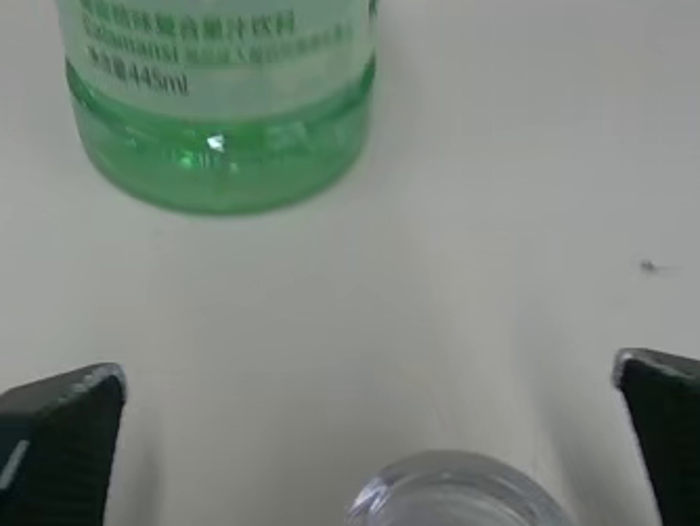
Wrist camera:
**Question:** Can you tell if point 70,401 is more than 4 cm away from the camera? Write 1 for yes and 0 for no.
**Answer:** 1

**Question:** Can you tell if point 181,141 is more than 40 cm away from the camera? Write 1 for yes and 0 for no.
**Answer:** 0

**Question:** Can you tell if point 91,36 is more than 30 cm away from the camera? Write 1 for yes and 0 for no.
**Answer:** 0

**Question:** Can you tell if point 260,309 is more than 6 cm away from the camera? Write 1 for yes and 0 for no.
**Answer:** 1

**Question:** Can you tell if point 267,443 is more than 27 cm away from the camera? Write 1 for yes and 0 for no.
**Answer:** 0

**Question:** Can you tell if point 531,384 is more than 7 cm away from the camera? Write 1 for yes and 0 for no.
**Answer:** 1

